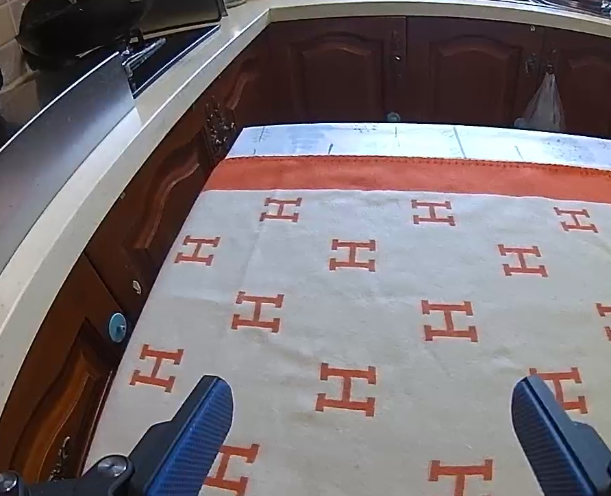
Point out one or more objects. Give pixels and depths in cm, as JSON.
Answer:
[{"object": "stove counter", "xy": [63, 269], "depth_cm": 36.7}]

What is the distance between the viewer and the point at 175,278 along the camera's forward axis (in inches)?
16.98

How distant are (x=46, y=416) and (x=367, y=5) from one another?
102.3 cm

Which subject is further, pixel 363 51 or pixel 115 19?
pixel 363 51

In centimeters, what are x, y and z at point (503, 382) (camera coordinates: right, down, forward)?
(15.4, 10.8, 29.5)

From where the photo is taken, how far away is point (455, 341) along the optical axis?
0.331 m

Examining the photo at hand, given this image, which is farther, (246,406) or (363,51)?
(363,51)

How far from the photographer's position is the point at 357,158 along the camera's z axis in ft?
1.789

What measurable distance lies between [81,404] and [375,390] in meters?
0.328

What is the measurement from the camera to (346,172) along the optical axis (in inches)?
20.69

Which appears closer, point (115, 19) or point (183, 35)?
point (115, 19)

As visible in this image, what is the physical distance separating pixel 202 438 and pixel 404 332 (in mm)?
271

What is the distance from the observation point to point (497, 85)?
0.974 metres

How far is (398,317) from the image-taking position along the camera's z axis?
0.358 metres

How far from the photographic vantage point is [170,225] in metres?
0.616

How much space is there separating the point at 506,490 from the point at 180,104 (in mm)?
609

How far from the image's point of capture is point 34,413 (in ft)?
1.078

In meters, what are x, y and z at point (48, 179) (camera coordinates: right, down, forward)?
(-0.291, -0.076, 0.404)
